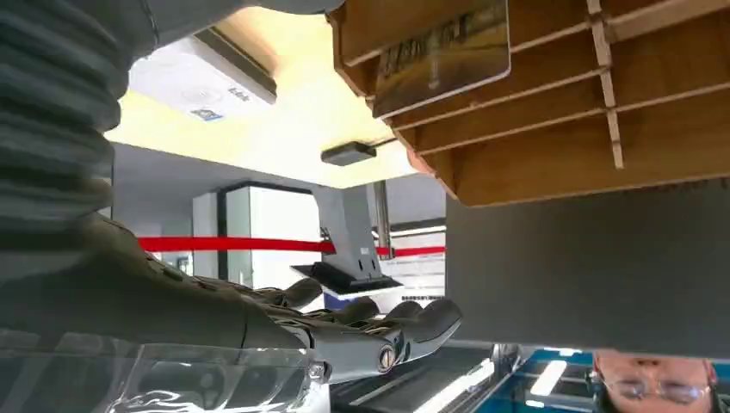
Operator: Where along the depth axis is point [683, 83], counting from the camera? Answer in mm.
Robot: About 156 mm.
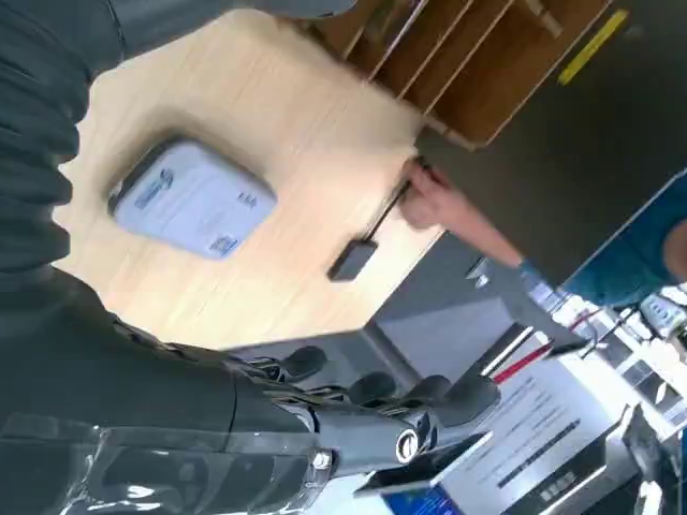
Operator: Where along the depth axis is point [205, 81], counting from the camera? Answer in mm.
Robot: About 339 mm.
